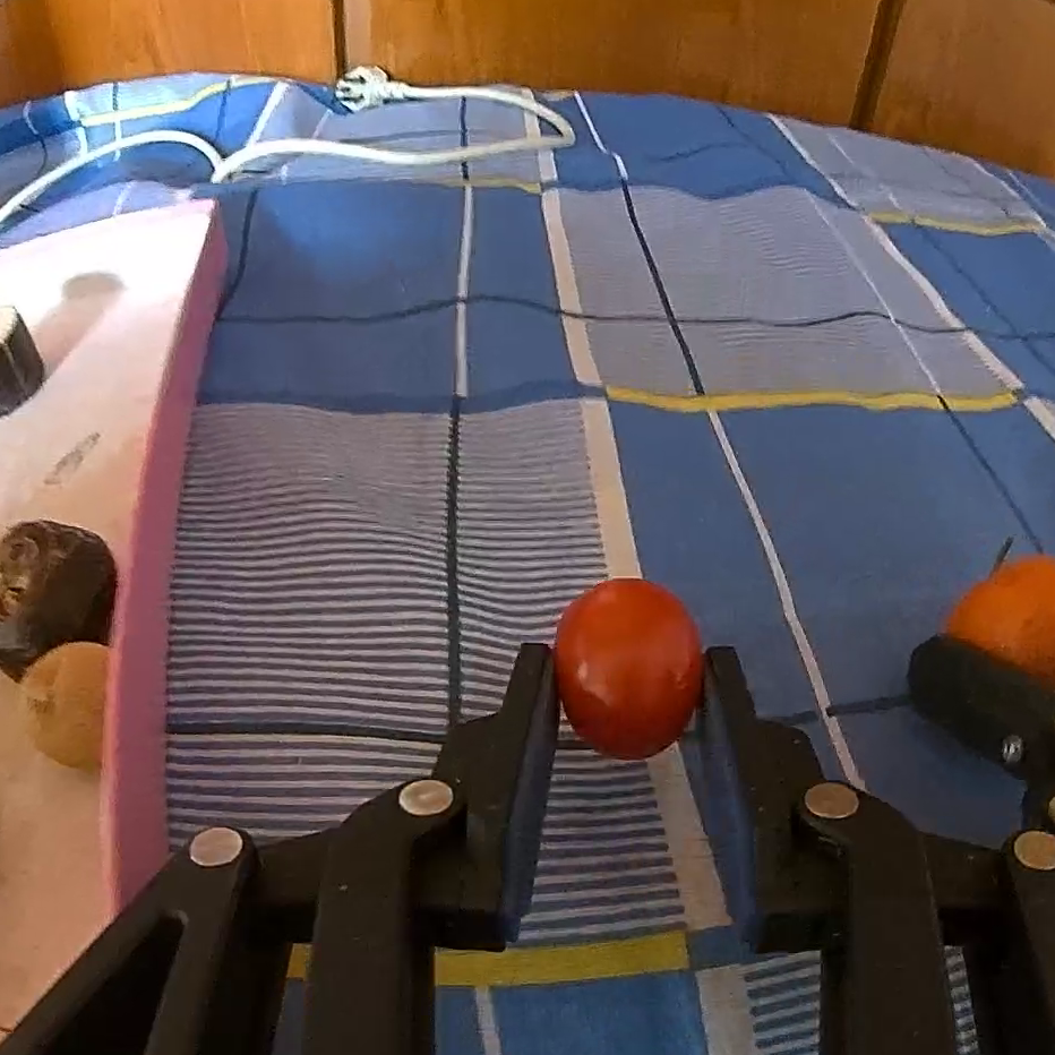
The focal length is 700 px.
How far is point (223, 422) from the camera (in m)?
0.18
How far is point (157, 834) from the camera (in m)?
0.09
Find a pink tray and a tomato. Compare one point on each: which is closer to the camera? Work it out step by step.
Pink tray: pixel (117, 303), depth ~ 20.8 cm
Tomato: pixel (626, 641), depth ~ 10.7 cm
Comparison: 10.7 < 20.8
Answer: tomato
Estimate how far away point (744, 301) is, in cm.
25.6
